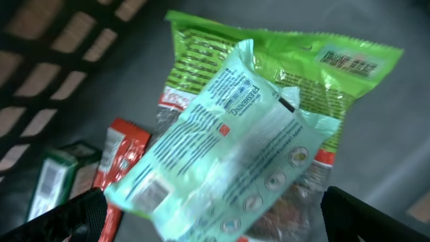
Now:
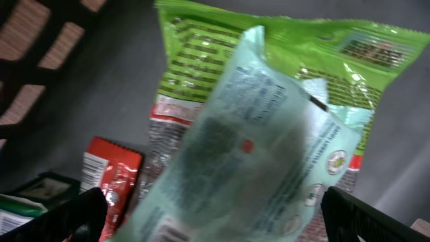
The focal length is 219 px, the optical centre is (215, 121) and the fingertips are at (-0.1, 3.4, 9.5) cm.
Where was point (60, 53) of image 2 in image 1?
[99, 50]
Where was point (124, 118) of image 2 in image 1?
[140, 104]
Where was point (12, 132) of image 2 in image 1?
[60, 104]
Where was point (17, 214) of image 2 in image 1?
[58, 163]
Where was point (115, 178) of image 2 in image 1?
[128, 150]
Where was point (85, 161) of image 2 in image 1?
[108, 135]
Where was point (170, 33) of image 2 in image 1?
[179, 39]
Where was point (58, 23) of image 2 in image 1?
[99, 28]
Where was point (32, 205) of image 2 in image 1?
[68, 158]
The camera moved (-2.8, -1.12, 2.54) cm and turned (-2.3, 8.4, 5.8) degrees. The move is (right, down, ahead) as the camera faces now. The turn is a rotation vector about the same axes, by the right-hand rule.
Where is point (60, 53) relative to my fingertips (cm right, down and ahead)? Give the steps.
Match in image 1: (99, 50)
Lens distortion: small
Without the rotation = (99, 50) rotated by (2.3, -8.4, -5.8) degrees = (44, 48)
Shift in x = 44 - 60 = -16 px
Pixels from centre = 44 - 215 = -171 px
Depth = (focal length · move right - pixels from centre · move ahead) / shift = (219 · (-2.8) - (-171) · 2.54) / (-16) = (-613.2 - (-434.34)) / (-16) = -178.86 / (-16) = 11.2 cm
Right of the camera = (x - centre x) · depth / focal length = (60 - 215) · 11.2 / 219 = -7.9 cm
Down from the camera = (y - centre y) · depth / focal length = (53 - 121) · 11.2 / 219 = -3.5 cm
From the fingertips = (right, down, depth) - fingertips = (-7.9, -3.5, 11.2) - (-0.1, 3.4, 9.5) = (-7.8, -6.9, 1.7) cm
Between the fingers? no
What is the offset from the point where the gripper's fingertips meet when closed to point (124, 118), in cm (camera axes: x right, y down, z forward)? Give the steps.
Match in image 1: (140, 104)
Lens distortion: small
Without the rotation = (140, 104) rotated by (2.3, -8.4, -5.8) degrees = (100, 104)
Shift in x = 100 - 124 = -24 px
Pixels from centre = 100 - 215 = -115 px
Depth = (focal length · move right - pixels from centre · move ahead) / shift = (219 · (-2.8) - (-115) · 2.54) / (-24) = (-613.2 - (-292.1)) / (-24) = -321.1 / (-24) = 13.4 cm
Right of the camera = (x - centre x) · depth / focal length = (124 - 215) · 13.4 / 219 = -5.6 cm
Down from the camera = (y - centre y) · depth / focal length = (118 - 121) · 13.4 / 219 = -0.2 cm
From the fingertips = (right, down, depth) - fingertips = (-5.6, -0.2, 13.4) - (-0.1, 3.4, 9.5) = (-5.5, -3.6, 3.9) cm
Between the fingers? no
